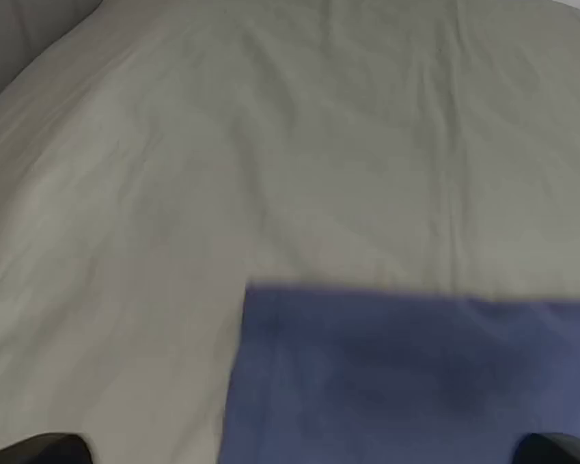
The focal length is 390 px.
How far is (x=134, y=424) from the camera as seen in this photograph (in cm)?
17.3

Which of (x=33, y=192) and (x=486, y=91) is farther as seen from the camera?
(x=486, y=91)

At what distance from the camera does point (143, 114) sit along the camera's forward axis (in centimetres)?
34.1

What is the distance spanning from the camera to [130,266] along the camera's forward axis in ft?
0.77

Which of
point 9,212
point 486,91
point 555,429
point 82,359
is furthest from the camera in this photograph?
point 486,91

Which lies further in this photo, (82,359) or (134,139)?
(134,139)

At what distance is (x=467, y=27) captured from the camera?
1.522ft

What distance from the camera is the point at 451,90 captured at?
0.35 m

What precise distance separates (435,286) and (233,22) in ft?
1.41

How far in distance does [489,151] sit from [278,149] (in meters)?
0.17

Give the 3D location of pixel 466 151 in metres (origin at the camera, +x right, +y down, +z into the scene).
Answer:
(0.142, -0.067, 0.292)

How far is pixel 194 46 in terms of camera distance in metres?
0.43

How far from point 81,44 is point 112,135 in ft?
0.97

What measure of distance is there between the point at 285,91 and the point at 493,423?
312 millimetres

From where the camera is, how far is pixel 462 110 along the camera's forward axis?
0.33 m

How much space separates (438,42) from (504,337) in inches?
14.88

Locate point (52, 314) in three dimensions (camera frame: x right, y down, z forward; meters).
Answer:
(-0.152, 0.050, 0.214)

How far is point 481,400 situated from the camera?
0.565 ft

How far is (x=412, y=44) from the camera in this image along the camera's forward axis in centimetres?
41.7

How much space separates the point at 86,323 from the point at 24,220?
0.12 m

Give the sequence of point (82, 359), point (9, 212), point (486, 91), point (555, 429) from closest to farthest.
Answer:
1. point (555, 429)
2. point (82, 359)
3. point (9, 212)
4. point (486, 91)

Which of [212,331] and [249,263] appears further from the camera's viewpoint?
[249,263]

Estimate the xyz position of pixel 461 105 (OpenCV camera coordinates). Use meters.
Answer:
(0.161, -0.122, 0.334)
